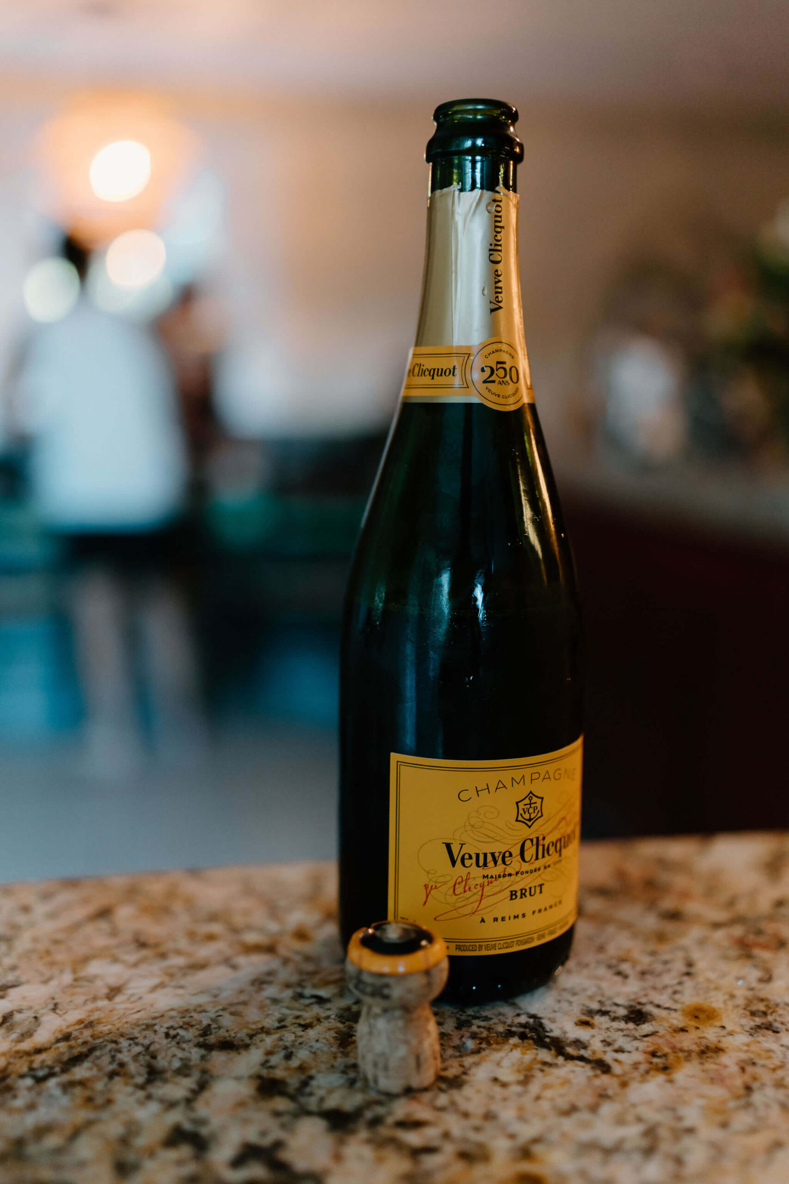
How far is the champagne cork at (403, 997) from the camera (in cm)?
38.5
